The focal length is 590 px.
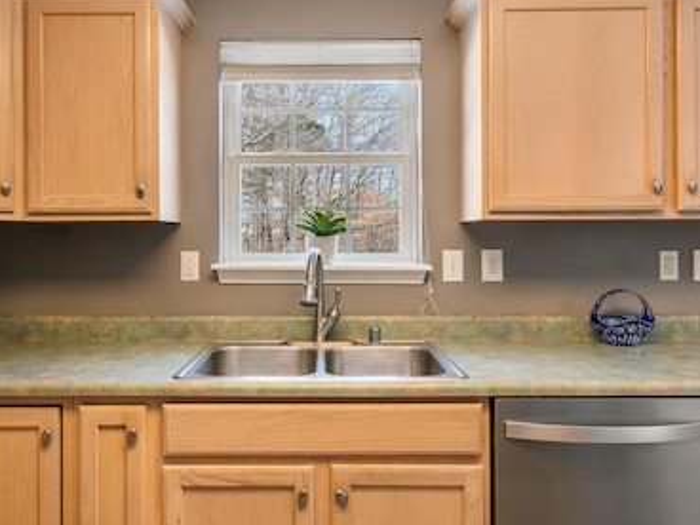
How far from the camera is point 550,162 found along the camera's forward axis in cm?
192

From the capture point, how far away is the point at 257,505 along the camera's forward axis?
5.18 feet

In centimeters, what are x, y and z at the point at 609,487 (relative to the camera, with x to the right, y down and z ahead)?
(67, 58, 160)

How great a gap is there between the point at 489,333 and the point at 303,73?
1.22 m

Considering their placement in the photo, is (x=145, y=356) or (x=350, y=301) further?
(x=350, y=301)

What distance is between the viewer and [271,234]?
233cm

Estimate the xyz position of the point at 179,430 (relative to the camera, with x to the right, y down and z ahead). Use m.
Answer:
(-0.45, 0.44, 1.56)

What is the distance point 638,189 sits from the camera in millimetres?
1932

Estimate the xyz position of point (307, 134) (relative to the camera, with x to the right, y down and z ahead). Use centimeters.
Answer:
(-18, -52, 234)

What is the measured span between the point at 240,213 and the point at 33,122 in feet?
2.62

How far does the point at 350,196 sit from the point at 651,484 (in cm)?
136

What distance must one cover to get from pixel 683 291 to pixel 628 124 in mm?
772

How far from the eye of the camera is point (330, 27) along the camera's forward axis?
7.30 feet

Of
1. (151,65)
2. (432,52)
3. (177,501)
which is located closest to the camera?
(177,501)

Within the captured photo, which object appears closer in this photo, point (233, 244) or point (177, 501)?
point (177, 501)

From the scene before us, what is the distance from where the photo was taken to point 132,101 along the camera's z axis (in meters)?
1.85

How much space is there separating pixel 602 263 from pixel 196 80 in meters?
1.69

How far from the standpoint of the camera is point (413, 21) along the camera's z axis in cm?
223

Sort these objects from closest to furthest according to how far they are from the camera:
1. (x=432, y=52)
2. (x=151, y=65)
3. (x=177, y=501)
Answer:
(x=177, y=501) → (x=151, y=65) → (x=432, y=52)

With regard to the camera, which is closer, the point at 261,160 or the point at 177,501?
the point at 177,501

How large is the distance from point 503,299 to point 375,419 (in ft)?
2.95

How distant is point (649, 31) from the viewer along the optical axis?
6.26 ft

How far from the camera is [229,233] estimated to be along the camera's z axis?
230 centimetres
